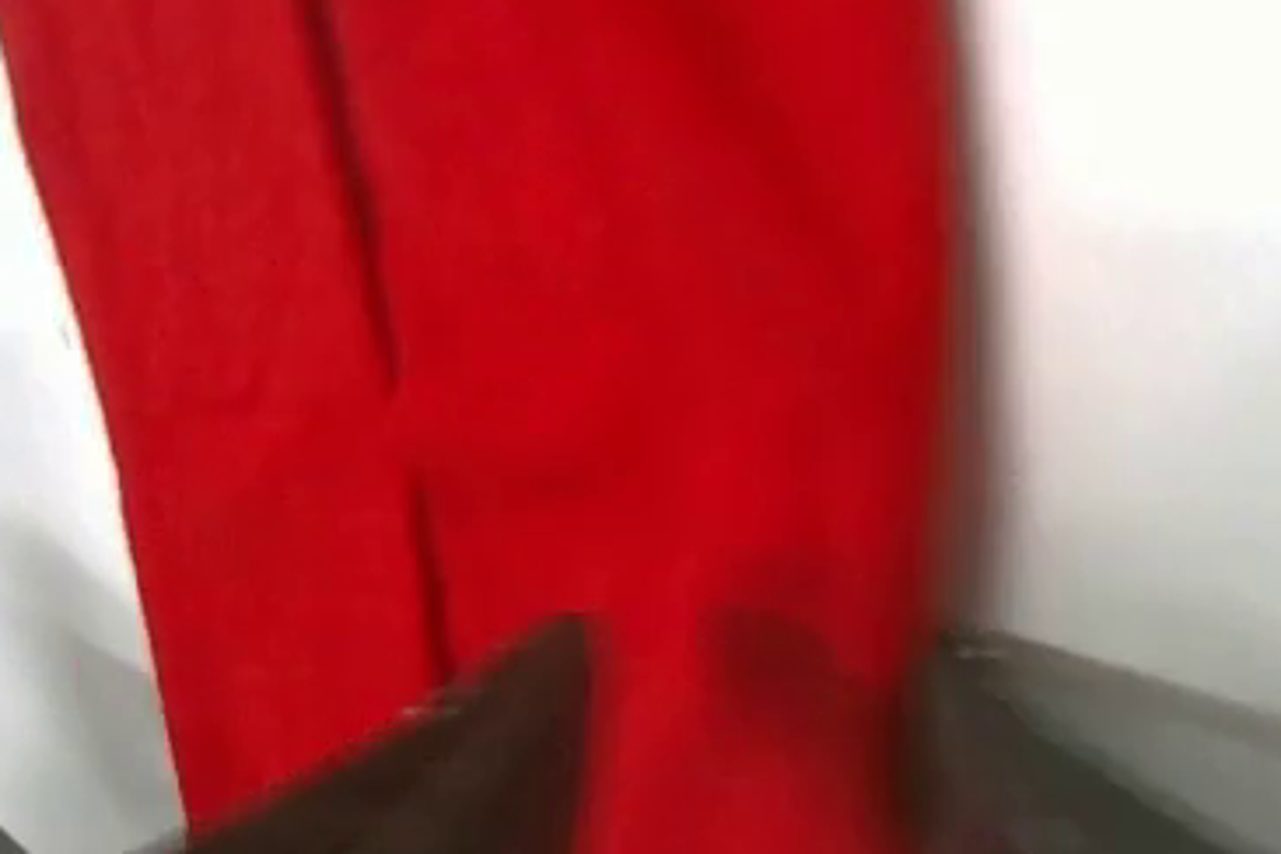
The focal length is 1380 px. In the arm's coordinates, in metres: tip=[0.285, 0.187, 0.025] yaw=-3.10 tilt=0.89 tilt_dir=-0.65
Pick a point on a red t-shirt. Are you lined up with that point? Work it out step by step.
Red t-shirt: pixel (568, 176)
Going straight down, the gripper lands at: (821, 631)
Error right in the image ≈ -0.041 m
Error up in the image ≈ 0.047 m
Image right, in the arm's axes = (cos(yaw), sin(yaw)) = (cos(-3.10), sin(-3.10)) = (-0.999, -0.042)
Image up, in the arm's axes = (-sin(yaw), cos(yaw)) = (0.042, -0.999)
Move = error right · image right + error up · image up = -0.041 · (-0.999, -0.042) + 0.047 · (0.042, -0.999) = (0.043, -0.045) m
New position = tip + move = (0.285, 0.187) + (0.043, -0.045) = (0.328, 0.142) m
Distance to move = √(0.043² + (-0.045)²) = 0.062 m
Lined up (within 0.02 m)? 0.062 ≥ 0.02, so no
